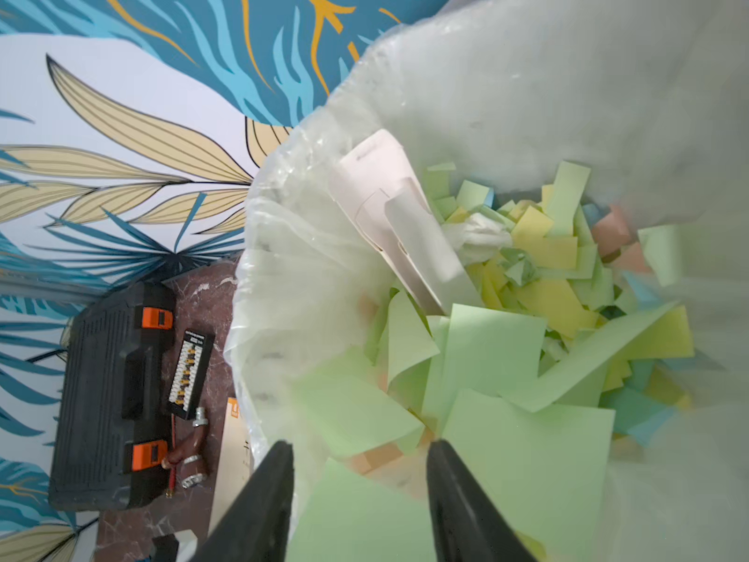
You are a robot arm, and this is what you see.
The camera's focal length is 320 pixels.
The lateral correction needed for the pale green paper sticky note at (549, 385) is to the right.
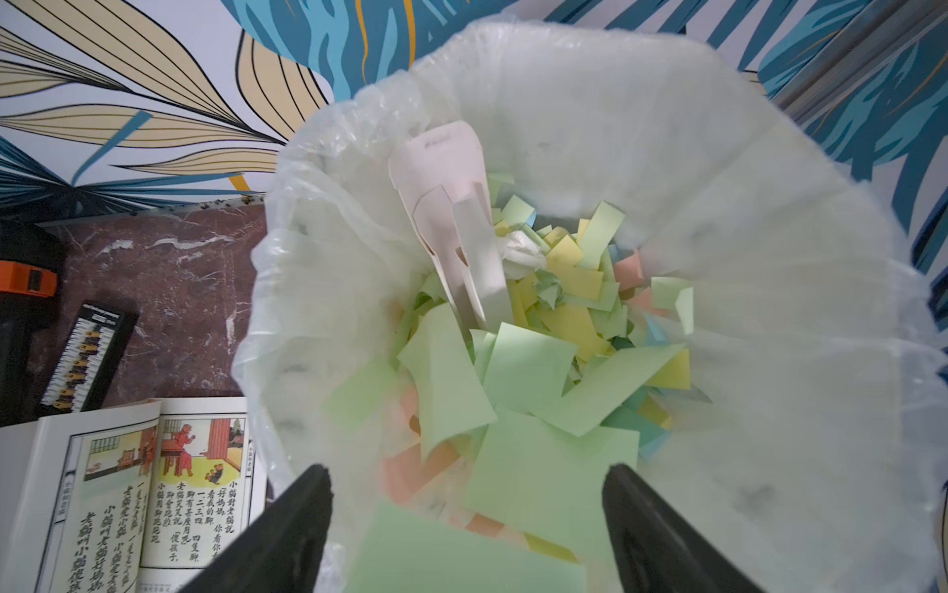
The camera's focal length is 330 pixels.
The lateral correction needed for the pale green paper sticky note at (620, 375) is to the right.
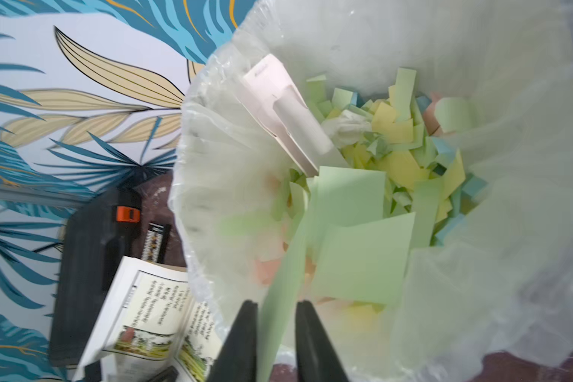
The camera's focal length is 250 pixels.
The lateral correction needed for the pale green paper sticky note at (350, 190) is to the right.
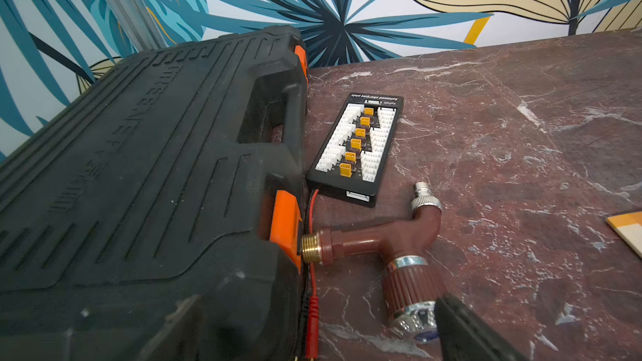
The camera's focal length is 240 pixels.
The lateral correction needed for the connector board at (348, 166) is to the right.
